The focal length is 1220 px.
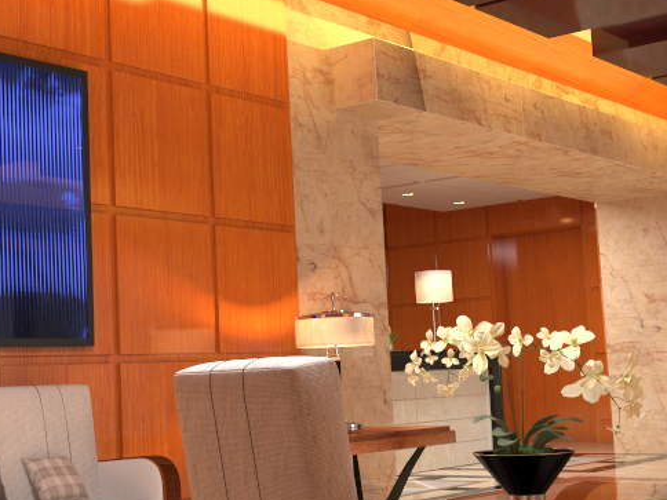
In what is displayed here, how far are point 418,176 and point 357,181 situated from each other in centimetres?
424

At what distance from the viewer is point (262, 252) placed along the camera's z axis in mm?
7487

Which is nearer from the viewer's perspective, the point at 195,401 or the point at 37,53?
the point at 195,401

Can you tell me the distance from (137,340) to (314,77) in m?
2.50

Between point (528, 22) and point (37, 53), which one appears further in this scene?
point (528, 22)

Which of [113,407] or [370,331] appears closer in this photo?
[113,407]

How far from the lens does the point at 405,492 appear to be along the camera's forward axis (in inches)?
382

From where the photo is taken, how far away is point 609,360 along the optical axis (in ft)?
44.7

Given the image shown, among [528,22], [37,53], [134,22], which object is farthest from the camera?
[528,22]

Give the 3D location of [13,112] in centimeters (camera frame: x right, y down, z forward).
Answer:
(-159, -68, 595)

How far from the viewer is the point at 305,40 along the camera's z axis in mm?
8145

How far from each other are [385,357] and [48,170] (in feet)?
10.6

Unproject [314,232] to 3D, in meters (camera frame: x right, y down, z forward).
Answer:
(-0.12, -0.12, 8.01)

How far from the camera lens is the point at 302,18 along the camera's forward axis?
26.7ft

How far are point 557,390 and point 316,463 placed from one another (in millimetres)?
13725

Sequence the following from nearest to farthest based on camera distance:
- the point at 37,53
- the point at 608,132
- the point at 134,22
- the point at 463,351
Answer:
the point at 463,351 < the point at 37,53 < the point at 134,22 < the point at 608,132

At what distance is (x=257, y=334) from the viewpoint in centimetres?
737

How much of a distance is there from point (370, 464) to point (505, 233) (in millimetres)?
8172

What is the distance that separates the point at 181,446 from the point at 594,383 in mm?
3243

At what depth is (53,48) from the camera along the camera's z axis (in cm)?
630

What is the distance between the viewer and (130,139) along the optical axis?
6.66 m

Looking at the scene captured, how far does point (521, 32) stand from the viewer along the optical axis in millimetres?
10654

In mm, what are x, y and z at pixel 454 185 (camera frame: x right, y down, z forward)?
(1297, -702, 13333)
